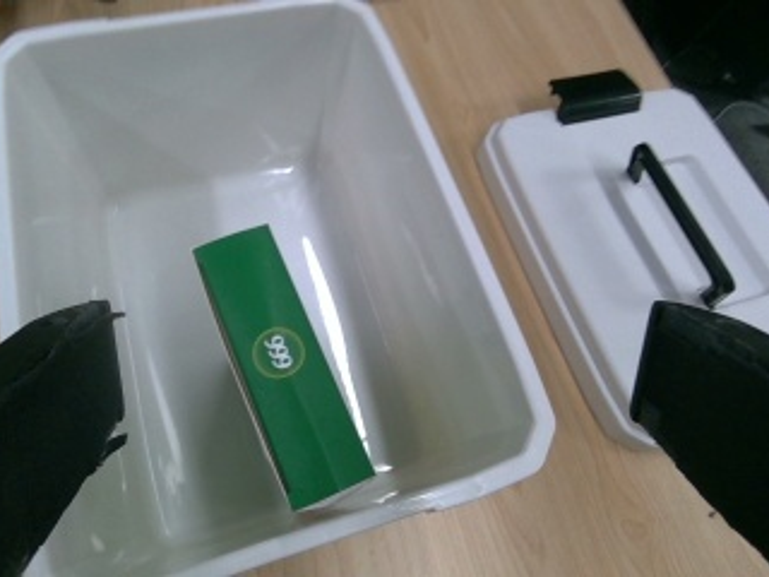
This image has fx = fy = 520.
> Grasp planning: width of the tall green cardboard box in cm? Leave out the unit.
2.7
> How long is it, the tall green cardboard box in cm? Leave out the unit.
9.2
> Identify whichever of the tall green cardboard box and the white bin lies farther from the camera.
white bin
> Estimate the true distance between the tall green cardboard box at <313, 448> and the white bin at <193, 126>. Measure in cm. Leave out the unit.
21.6
